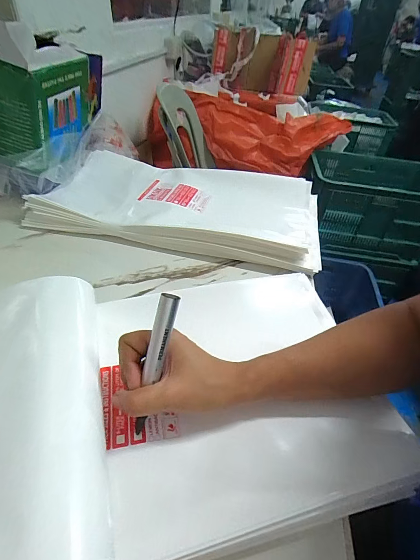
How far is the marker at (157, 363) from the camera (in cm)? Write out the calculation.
Edges: (171, 293), (136, 434)
Physical span across the view ≈ 12.2 cm
Span in pixels = √((171 − 136)² + (434 − 293)²) = 145 px
Focal length ≈ 310 px
Distance = focal length × physical span / span in pixels = 310 × 12.2 / 145 = 26.1 cm
